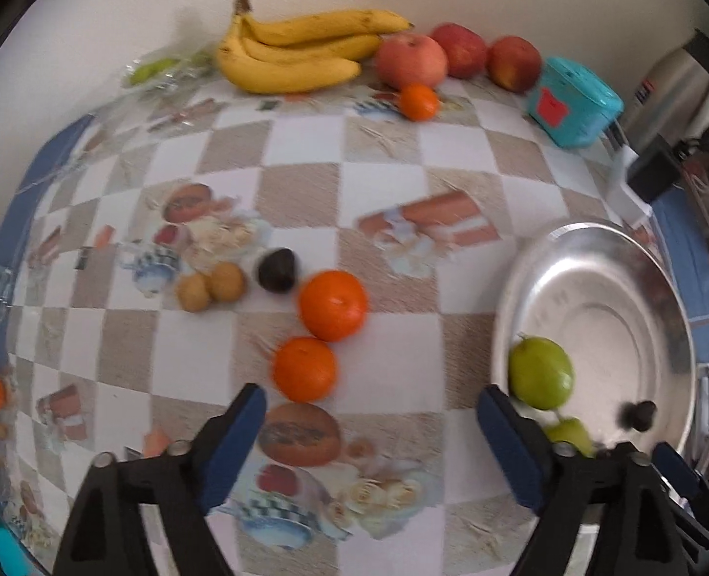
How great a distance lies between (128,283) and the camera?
0.640 ft

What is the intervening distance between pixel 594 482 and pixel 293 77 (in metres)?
0.35

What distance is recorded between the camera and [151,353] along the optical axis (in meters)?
0.18

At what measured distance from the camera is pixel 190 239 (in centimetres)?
20.6

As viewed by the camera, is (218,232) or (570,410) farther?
(218,232)

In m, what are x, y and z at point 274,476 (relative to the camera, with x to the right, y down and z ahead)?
(-0.049, 0.111, 0.149)

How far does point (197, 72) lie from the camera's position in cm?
26.5

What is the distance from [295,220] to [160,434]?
180mm

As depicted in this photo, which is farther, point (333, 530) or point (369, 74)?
point (369, 74)

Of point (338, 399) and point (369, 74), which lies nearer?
point (338, 399)

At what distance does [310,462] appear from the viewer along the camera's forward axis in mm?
152

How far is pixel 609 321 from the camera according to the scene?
177mm

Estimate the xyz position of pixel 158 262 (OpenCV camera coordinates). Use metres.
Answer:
(-0.155, -0.022, 0.200)

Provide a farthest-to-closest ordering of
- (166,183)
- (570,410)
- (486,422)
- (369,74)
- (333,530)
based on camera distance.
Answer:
(369,74), (166,183), (570,410), (333,530), (486,422)

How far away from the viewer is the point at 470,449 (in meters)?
0.15

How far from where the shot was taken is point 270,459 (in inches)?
6.01

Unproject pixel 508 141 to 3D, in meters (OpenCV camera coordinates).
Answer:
(0.147, -0.145, 0.239)

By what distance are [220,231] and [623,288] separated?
33.9 centimetres

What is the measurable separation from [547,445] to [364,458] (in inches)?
4.54

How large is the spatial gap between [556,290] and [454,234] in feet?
0.29

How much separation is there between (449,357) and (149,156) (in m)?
0.34

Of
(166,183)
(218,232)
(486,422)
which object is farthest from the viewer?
(166,183)

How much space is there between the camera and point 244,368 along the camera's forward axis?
173 millimetres
